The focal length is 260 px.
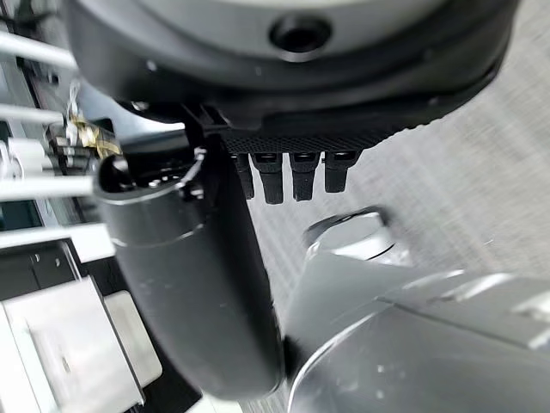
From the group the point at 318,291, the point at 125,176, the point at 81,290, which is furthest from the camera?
the point at 81,290

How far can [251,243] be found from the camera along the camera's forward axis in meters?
0.077

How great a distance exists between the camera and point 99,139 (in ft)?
3.743

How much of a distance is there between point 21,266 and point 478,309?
80.1 cm

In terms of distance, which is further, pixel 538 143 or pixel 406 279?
pixel 538 143

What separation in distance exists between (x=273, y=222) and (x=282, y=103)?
691 mm

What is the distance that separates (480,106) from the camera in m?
0.488

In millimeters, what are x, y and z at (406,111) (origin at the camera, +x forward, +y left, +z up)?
(64, -32, 25)

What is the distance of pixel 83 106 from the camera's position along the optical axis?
0.194ft

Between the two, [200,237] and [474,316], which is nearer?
[200,237]

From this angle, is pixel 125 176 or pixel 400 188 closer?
pixel 125 176

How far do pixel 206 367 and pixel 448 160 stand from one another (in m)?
0.594

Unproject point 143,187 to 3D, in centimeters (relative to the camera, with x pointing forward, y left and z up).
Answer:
(6.5, 3.3, 0.7)

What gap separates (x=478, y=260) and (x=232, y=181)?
61.7 centimetres

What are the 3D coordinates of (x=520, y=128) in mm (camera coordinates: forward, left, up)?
(463, -440, 155)

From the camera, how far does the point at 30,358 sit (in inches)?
18.89

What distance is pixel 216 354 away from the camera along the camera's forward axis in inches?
3.31

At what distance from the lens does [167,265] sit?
0.217ft

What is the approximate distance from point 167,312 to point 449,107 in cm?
9.3

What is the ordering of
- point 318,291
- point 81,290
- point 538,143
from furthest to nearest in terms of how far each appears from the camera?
point 81,290 → point 538,143 → point 318,291

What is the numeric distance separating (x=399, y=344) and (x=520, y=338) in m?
0.060

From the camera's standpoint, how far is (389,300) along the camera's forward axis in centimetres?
12.7

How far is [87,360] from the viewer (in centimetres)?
54.3
